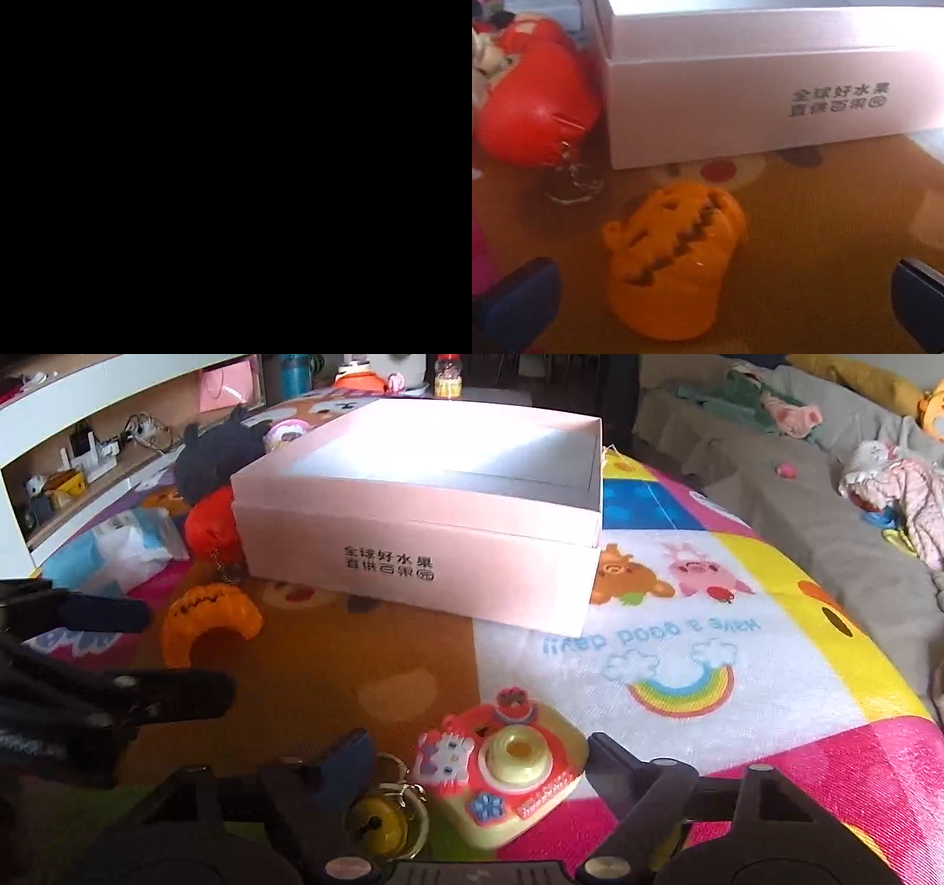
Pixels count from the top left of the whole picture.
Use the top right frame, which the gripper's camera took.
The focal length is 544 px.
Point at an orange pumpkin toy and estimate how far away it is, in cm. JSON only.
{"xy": [675, 255], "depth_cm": 15.5}
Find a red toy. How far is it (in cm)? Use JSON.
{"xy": [534, 96], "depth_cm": 18.6}
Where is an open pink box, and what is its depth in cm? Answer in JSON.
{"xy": [794, 60], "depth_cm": 20.7}
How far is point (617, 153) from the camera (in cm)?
21.3
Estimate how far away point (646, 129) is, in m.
0.208
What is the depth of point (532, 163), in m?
0.194
